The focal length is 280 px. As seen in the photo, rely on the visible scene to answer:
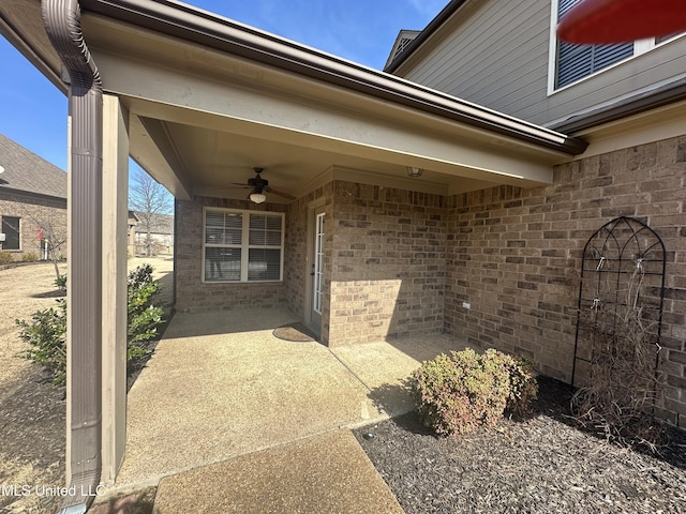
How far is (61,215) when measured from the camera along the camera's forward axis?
659 inches

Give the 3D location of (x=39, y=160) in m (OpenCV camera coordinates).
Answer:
(-19.81, -6.32, 18.08)

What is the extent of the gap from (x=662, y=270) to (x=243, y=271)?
696cm

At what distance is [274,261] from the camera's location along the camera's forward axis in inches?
285

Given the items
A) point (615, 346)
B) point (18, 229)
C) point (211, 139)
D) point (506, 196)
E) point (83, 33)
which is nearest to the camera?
point (83, 33)

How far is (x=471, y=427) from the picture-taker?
2.38 metres

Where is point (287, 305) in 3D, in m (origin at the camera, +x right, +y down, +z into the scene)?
(-1.41, 1.25, 7.11)

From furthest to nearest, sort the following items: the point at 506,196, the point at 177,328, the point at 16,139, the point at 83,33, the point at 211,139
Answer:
the point at 16,139 > the point at 177,328 > the point at 506,196 > the point at 211,139 > the point at 83,33

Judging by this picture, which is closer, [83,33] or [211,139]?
[83,33]

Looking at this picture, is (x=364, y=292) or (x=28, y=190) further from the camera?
(x=28, y=190)

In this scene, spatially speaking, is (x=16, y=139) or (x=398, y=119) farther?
(x=16, y=139)

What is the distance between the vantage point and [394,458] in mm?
2100

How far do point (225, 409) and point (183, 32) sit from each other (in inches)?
118

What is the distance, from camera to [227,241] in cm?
675

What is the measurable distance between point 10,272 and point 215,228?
11.5m

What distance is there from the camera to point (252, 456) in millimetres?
2086

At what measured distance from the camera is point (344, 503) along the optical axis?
172cm

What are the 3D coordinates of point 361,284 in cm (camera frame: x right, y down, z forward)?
(31, 45, 454)

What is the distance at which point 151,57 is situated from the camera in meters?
1.82

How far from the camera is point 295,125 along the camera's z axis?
2248mm

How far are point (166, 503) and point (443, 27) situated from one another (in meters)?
7.63

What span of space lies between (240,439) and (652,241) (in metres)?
4.24

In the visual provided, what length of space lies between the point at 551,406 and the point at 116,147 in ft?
14.4
